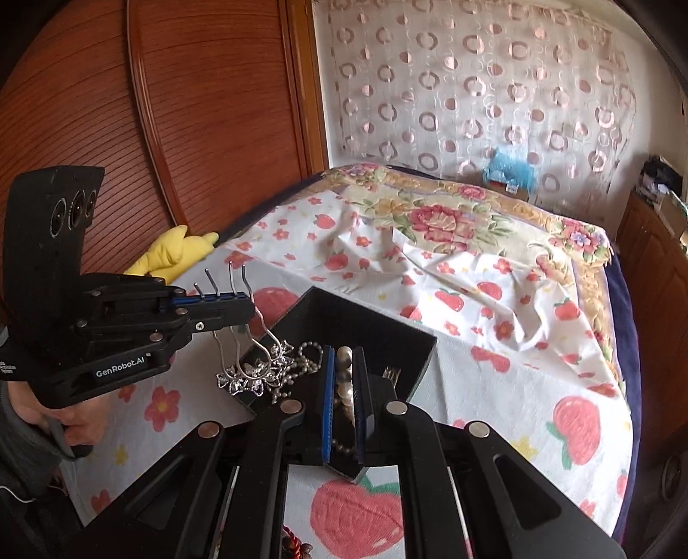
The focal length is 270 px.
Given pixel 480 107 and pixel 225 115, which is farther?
pixel 480 107

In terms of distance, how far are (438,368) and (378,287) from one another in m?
0.36

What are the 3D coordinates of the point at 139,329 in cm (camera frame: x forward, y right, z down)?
(10.2, -10.0, 2.0)

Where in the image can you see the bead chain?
(307,350)

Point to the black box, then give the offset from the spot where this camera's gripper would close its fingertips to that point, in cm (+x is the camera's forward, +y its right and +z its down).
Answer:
[344, 318], offset (11.8, 0.0, -1.0)

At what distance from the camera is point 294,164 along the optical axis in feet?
3.85

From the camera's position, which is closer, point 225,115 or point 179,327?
point 179,327

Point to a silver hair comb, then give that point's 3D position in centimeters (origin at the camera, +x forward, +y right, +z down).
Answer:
[253, 370], at (20.4, -7.3, 6.6)

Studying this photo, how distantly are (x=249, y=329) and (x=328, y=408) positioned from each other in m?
0.24

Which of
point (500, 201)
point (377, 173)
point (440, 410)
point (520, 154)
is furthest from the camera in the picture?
point (520, 154)

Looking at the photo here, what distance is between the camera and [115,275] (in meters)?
0.14

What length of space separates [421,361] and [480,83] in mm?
1884

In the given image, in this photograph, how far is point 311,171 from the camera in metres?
1.29

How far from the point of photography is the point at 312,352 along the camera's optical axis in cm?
25.5

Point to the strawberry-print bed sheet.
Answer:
(494, 365)

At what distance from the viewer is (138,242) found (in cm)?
68.5

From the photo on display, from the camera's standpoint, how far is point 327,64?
1.53 m

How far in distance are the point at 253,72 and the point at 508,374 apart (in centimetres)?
121.1

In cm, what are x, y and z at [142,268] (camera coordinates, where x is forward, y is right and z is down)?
(51.5, -49.1, -5.3)

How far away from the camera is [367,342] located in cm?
24.2

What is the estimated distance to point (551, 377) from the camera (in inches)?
8.03
